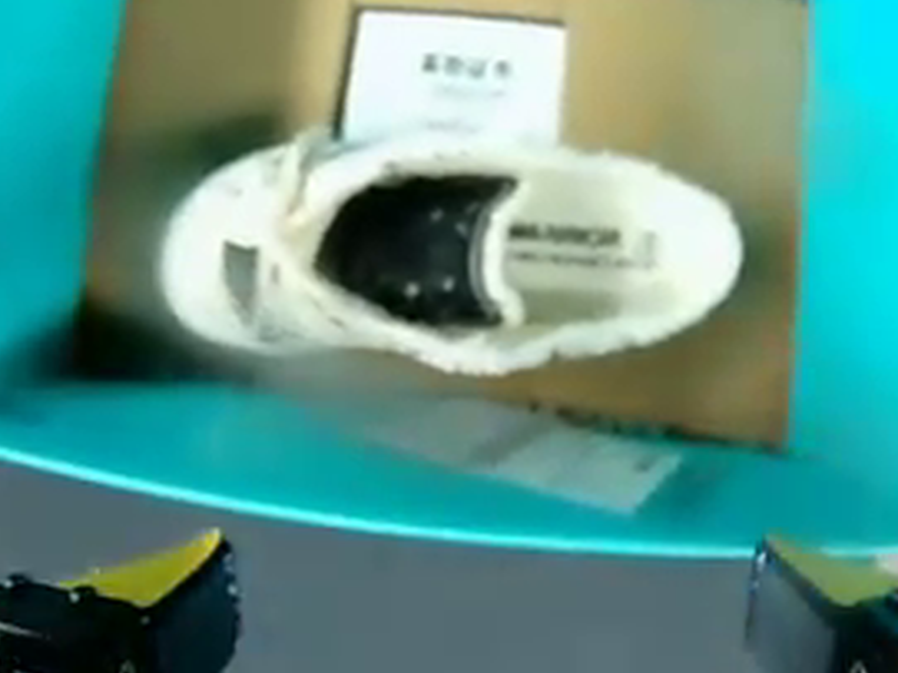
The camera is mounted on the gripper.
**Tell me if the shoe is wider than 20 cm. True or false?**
False.

